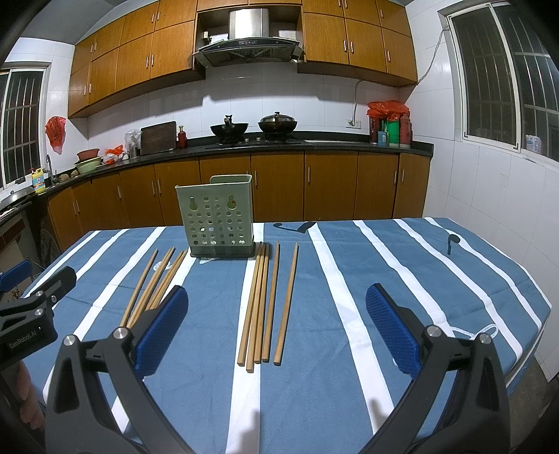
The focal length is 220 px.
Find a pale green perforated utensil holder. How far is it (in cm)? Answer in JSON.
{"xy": [216, 212], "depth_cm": 36.1}
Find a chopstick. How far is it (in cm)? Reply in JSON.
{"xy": [278, 355], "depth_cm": 20.7}
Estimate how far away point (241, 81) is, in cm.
167.2
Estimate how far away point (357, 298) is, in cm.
28.9
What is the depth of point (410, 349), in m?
0.062
